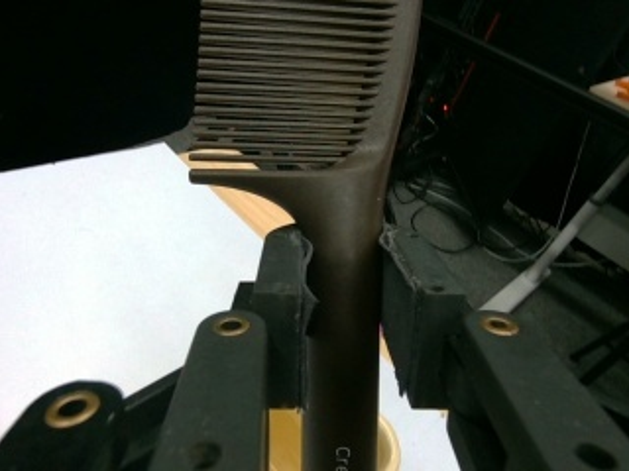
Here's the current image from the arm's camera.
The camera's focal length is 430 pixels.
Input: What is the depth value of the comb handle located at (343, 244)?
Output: I'd estimate 9.5 centimeters.
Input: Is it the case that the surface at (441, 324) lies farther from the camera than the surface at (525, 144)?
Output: nope
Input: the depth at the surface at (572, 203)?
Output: Its depth is about 152.6 centimeters.
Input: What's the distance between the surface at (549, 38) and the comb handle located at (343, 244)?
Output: My estimate is 165.6 centimeters.
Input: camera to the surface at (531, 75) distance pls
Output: About 84.8 centimeters from the camera.
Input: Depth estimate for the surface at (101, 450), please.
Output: It's 5.2 centimeters away.
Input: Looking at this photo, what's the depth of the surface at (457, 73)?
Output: 172.3 centimeters or so.
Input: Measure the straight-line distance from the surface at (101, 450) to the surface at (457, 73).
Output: About 190.0 centimeters, straight-line.
